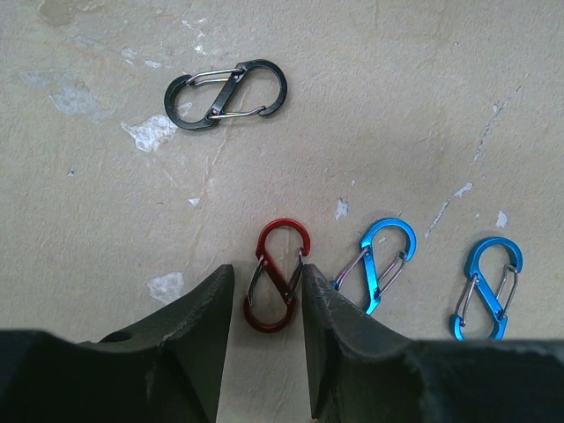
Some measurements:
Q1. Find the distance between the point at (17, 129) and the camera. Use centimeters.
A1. Around 14.7 centimeters.

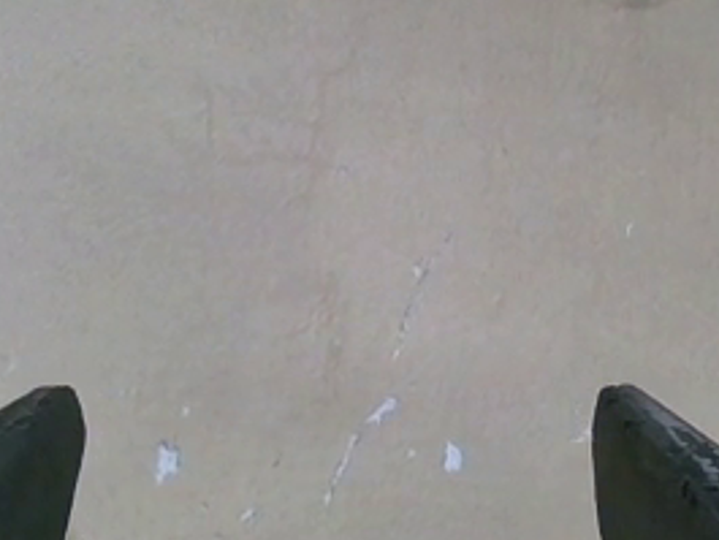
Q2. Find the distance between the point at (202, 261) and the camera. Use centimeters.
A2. Around 25.8 centimeters.

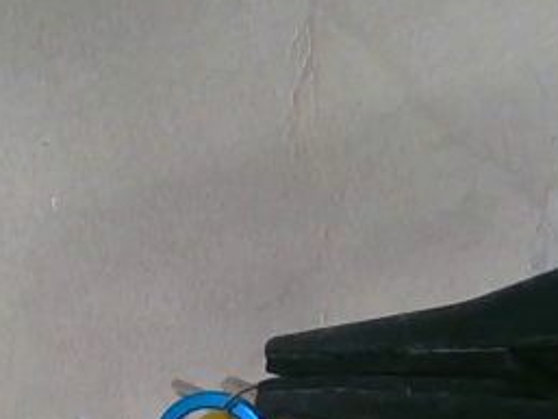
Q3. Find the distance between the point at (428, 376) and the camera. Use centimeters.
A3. Around 11.5 centimeters.

